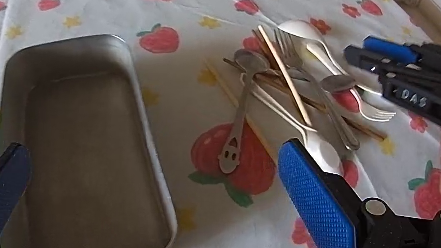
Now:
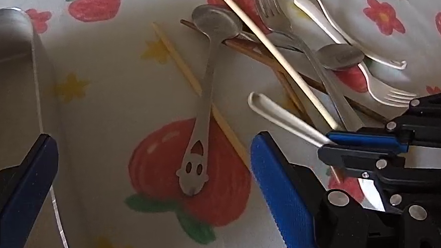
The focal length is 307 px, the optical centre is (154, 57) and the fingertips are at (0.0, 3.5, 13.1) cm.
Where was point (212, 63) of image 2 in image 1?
[246, 88]
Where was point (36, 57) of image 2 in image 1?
[135, 73]
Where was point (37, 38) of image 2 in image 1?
[132, 58]
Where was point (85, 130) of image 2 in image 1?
[158, 127]
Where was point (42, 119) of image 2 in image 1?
[146, 118]
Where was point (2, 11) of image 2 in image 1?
[102, 36]
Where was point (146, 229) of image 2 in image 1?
[204, 195]
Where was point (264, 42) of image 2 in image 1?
[284, 74]
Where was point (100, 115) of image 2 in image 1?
[169, 118]
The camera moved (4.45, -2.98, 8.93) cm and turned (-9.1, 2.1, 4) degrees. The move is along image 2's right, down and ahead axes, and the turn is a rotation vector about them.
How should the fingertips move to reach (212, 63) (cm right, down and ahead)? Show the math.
Same point in image 1: (246, 88)
Lens distortion: small
Corrected for the turn = (246, 88) rotated by (9.1, -2.1, -4) degrees = (234, 33)
Disparity in y = 33 - 63 = -30 px
Pixels from centre = 33 - 57 = -24 px
Depth = (focal length × move down - pixels from centre × move ahead) / disparity = (307 × (-2.98) - (-24) × 8.93) / (-30) = (-914.86 - (-214.32)) / (-30) = -700.54 / (-30) = 23.4 cm
Right of the camera = (x - centre x) × depth / focal length = (212 - 154) × 23.4 / 307 = 4.4 cm
Down from the camera = (y - centre y) × depth / focal length = (63 - 57) × 23.4 / 307 = 0.5 cm
From the fingertips = (right, down, depth) - fingertips = (4.4, 0.5, 23.4) - (0.0, 3.5, 13.1) = (4.4, -3.0, 10.3) cm
Between the fingers? no
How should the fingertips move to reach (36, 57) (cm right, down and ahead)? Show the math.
Same point in image 1: (135, 73)
Lens distortion: too large to triangulate
Estimated depth ≈ 17.5 cm
Right of the camera ≈ -7.1 cm
Down from the camera ≈ 0.0 cm
From the fingertips = (right, down, depth) - fingertips = (-7.1, 0.0, 17.5) - (0.0, 3.5, 13.1) = (-7.1, -3.5, 4.4) cm
Between the fingers? no
